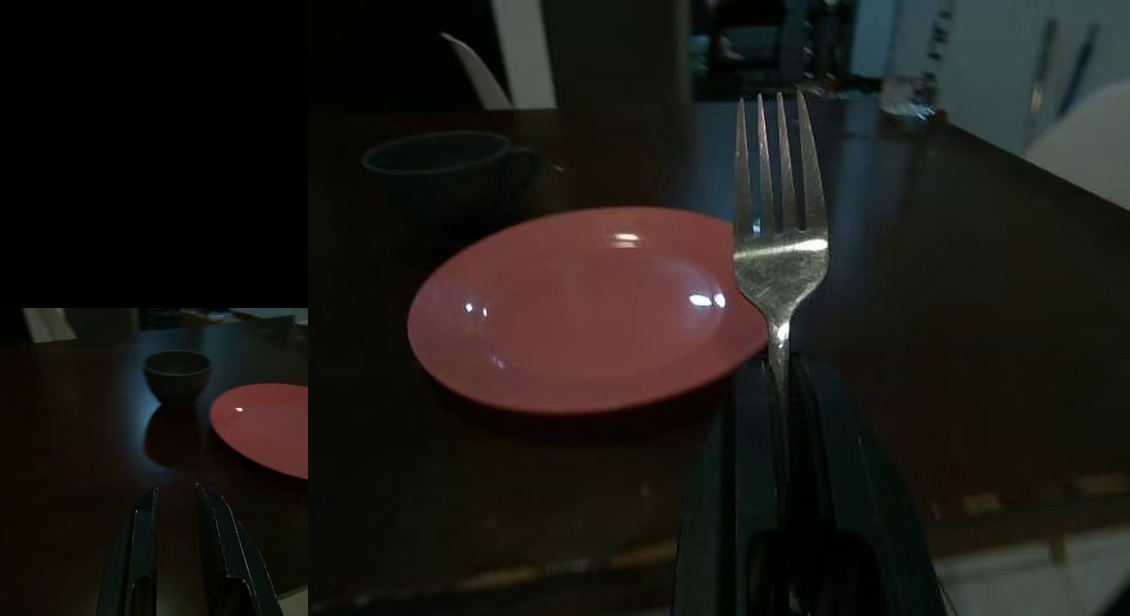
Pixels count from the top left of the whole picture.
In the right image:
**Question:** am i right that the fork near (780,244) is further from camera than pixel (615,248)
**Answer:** No

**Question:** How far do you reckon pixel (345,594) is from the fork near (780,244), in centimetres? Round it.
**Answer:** 18 centimetres

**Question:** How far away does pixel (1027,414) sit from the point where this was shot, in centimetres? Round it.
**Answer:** 25 centimetres

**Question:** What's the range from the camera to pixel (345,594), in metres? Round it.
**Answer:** 0.17 metres

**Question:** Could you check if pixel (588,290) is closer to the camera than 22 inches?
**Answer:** Yes

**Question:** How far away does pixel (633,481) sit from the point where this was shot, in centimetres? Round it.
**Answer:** 20 centimetres

